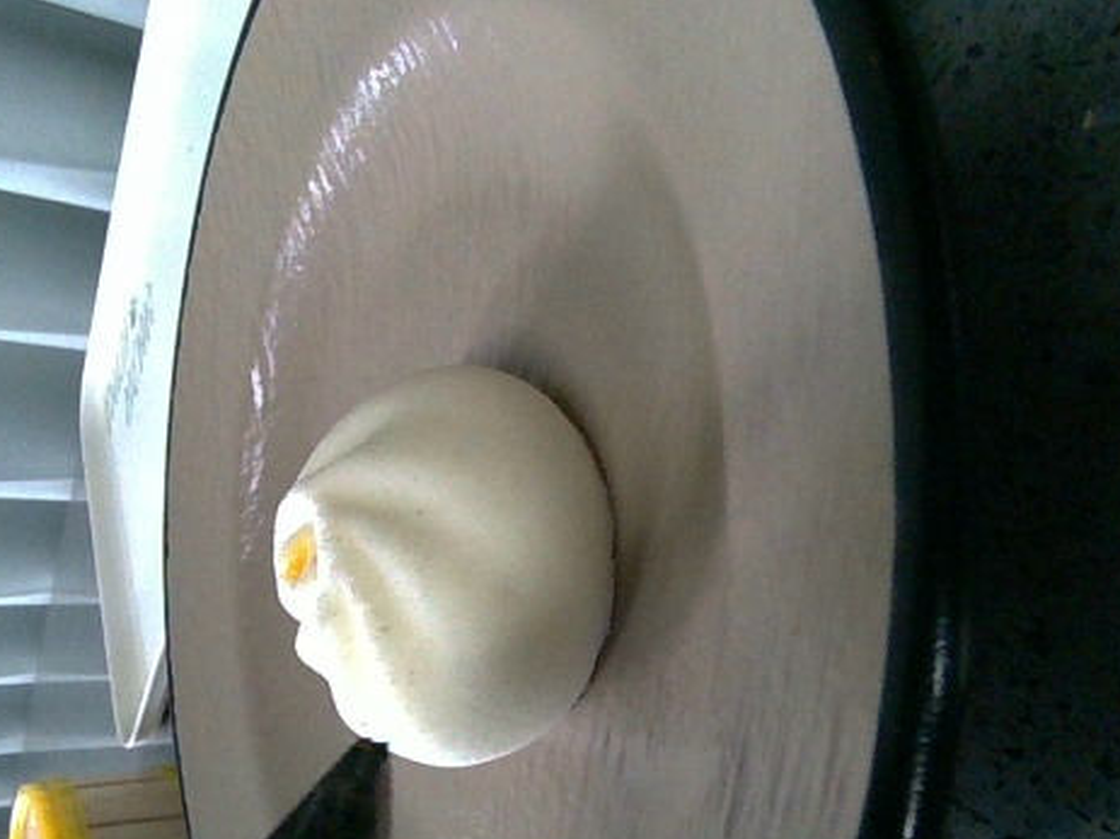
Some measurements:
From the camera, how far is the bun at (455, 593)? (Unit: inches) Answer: From the viewpoint of this photo, the bun at (455, 593) is 4.8 inches away.
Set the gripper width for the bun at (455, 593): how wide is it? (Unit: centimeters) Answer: The bun at (455, 593) has a width of 4.5 centimeters.
